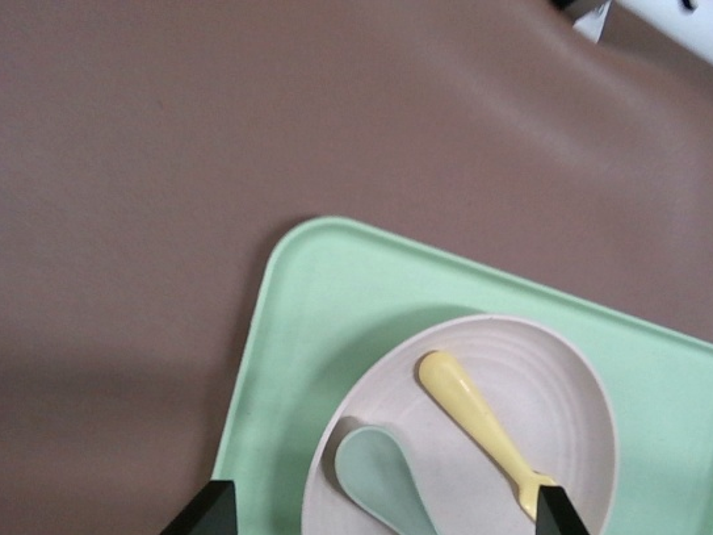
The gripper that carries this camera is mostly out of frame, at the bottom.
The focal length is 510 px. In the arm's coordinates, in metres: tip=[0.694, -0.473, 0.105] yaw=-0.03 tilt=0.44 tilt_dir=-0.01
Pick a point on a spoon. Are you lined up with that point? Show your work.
Spoon: at (372, 467)
Where the gripper would land: (322, 442)
Error right in the picture ≈ 0.023 m
Error up in the picture ≈ -0.015 m
Picture right, in the arm's axes = (cos(yaw), sin(yaw)) = (cos(-0.03), sin(-0.03)) = (1.000, -0.030)
Picture up, in the arm's axes = (-sin(yaw), cos(yaw)) = (0.030, 1.000)
Move = error right * picture right + error up * picture up = 0.023 * (1.000, -0.030) + (-0.015) * (0.030, 1.000) = (0.023, -0.016) m
Goal = tip + move = (0.694, -0.473) + (0.023, -0.016) = (0.717, -0.489) m
Length of the move = sqrt(0.023^2 + (-0.016)^2) = 0.028 m
Lined up (within 0.02 m)? 0.028 >= 0.02, so no
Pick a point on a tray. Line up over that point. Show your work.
Tray: at (349, 288)
Where the gripper would land: (322, 442)
Error right in the picture ≈ 0.021 m
Error up in the picture ≈ 0.072 m
Picture right, in the arm's axes = (cos(yaw), sin(yaw)) = (cos(-0.03), sin(-0.03)) = (1.000, -0.030)
Picture up, in the arm's axes = (-sin(yaw), cos(yaw)) = (0.030, 1.000)
Move = error right * picture right + error up * picture up = 0.021 * (1.000, -0.030) + 0.072 * (0.030, 1.000) = (0.023, 0.071) m
Goal = tip + move = (0.694, -0.473) + (0.023, 0.071) = (0.717, -0.402) m
Length of the move = sqrt(0.023^2 + 0.071^2) = 0.075 m
Lined up before the move (within 0.02 m)? 0.075 >= 0.02, so no
